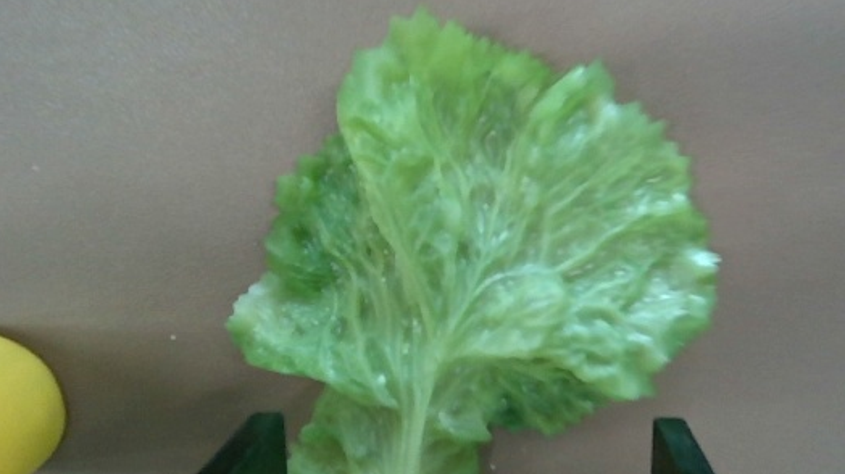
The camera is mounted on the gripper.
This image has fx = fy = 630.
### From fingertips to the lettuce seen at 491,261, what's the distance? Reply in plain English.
The gap between the jaw tips and the lettuce seen at 491,261 is about 5 cm.

